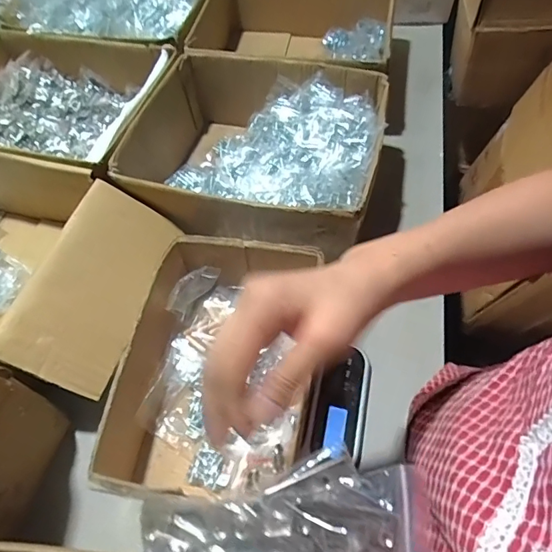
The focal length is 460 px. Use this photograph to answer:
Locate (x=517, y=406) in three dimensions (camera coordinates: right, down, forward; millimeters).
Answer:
(165, 89, 317)

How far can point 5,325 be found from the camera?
44.9 centimetres

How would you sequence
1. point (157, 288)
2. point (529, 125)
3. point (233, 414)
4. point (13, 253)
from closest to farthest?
point (233, 414)
point (157, 288)
point (13, 253)
point (529, 125)

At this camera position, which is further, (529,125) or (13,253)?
(529,125)

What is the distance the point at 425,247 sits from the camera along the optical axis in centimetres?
32.3

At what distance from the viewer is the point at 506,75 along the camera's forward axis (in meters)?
0.871

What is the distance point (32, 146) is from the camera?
72.3cm

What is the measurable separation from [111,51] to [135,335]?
1.665 feet

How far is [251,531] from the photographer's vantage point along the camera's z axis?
10.67 inches

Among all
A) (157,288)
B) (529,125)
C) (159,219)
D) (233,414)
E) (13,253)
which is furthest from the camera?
(529,125)

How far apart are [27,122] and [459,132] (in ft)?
2.770

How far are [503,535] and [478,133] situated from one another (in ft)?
3.030

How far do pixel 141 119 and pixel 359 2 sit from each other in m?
0.500

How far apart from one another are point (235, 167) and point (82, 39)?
329mm

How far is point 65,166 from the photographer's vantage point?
56.8 cm

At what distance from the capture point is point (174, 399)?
0.486 meters

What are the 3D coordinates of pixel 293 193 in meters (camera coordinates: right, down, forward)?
(0.021, -0.102, 0.570)

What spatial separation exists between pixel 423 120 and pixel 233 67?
323 mm

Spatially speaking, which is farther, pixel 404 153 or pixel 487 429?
pixel 404 153

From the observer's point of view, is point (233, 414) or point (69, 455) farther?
point (69, 455)

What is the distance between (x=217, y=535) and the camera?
0.270 m

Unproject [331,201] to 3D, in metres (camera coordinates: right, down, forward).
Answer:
(0.065, -0.088, 0.544)

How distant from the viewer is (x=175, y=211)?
575 millimetres
